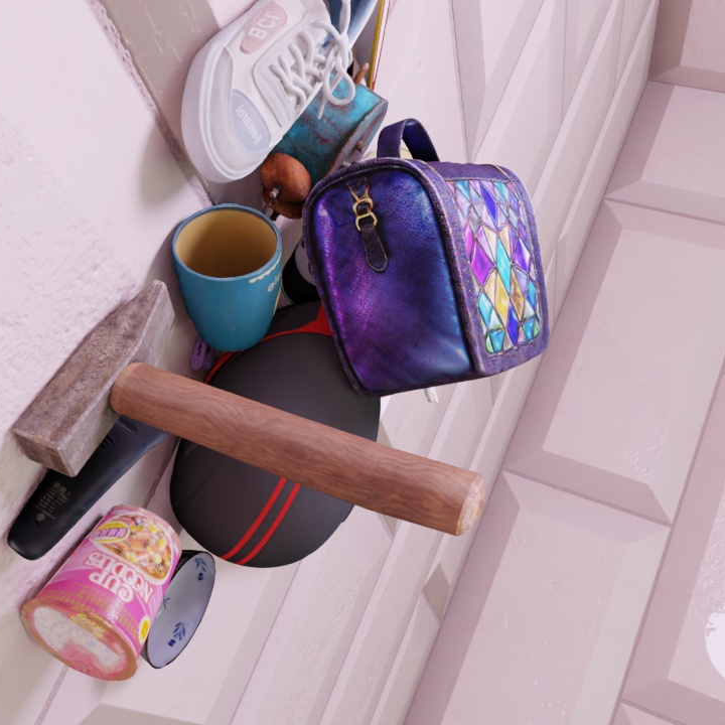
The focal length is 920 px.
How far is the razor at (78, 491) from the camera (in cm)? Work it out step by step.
Edge pixels: (10, 548), (139, 422)
Physical size parallel to the image plane ≈ 13.3 cm
Apparent size = √((139 − 10)² + (548 − 422)²) = 180 px
Depth = focal length × physical size ÷ apparent size = 920 × 13.3 ÷ 180 = 68.0 cm
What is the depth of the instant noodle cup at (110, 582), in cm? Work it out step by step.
Edge pixels: (173, 528), (56, 659)
Physical size parallel to the image plane ≈ 13.7 cm
Apparent size = √((173 − 56)² + (659 − 528)²) = 176 px
Depth = focal length × physical size ÷ apparent size = 920 × 13.7 ÷ 176 = 71.6 cm
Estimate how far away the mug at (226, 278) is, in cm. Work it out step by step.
Edge pixels: (226, 204), (226, 352)
Physical size parallel to the image plane ≈ 12.2 cm
Apparent size = 352 − 204 = 148 px
Depth = focal length × physical size ÷ apparent size = 920 × 12.2 ÷ 148 = 75.8 cm
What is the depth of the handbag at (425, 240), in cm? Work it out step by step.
Edge pixels: (413, 119), (413, 391)
Physical size parallel to the image plane ≈ 22.8 cm
Apparent size = 391 − 119 = 272 px
Depth = focal length × physical size ÷ apparent size = 920 × 22.8 ÷ 272 = 77.1 cm
